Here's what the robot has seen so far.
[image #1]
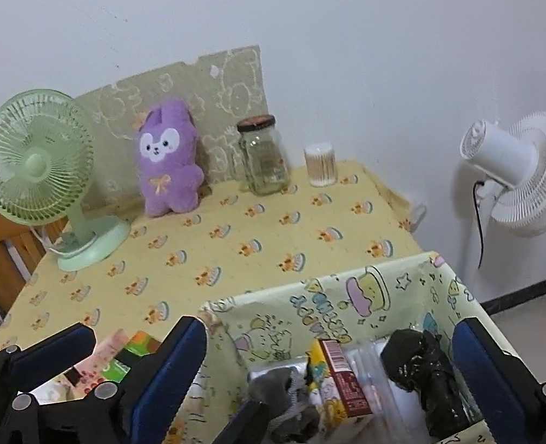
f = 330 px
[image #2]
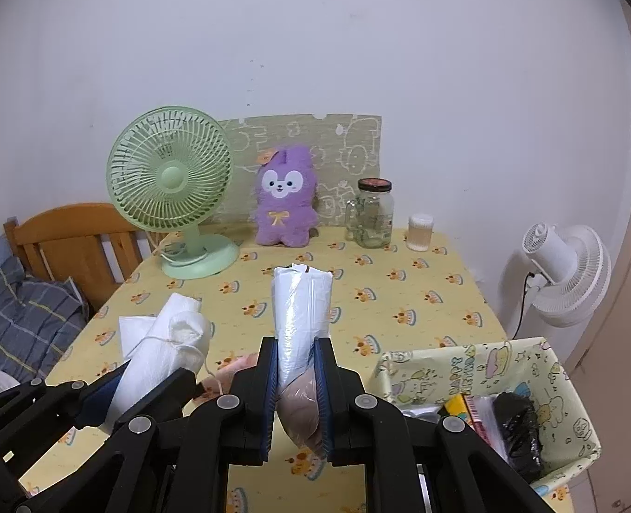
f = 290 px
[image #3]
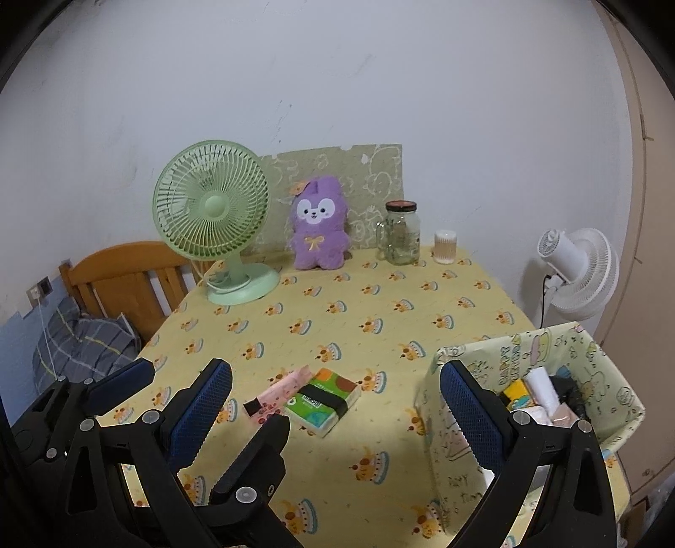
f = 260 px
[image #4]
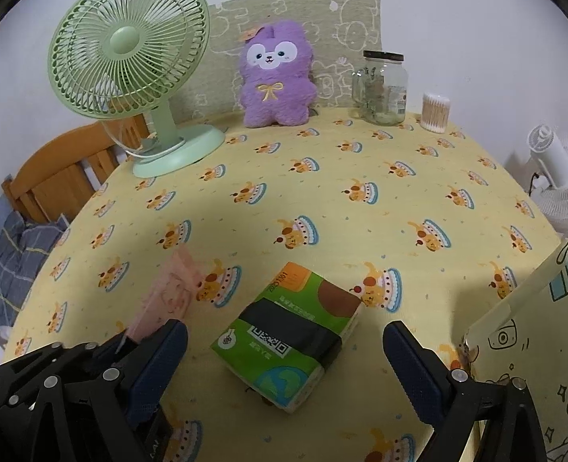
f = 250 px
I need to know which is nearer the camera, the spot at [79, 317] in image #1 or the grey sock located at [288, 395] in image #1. The grey sock located at [288, 395] in image #1.
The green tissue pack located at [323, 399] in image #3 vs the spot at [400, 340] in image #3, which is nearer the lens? The green tissue pack located at [323, 399] in image #3.
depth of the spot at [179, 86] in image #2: 55.0cm.
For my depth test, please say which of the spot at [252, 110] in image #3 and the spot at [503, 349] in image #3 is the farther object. The spot at [252, 110] in image #3.
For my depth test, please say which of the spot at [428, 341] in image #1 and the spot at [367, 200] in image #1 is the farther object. The spot at [367, 200] in image #1.
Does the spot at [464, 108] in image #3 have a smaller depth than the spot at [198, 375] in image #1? No.
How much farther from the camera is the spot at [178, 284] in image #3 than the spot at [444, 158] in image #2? 12.0cm.
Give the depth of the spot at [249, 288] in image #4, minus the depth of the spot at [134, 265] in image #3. -53.7cm.
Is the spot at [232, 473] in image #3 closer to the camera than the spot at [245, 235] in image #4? Yes.
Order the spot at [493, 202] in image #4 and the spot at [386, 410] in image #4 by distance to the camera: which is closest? The spot at [386, 410] in image #4.
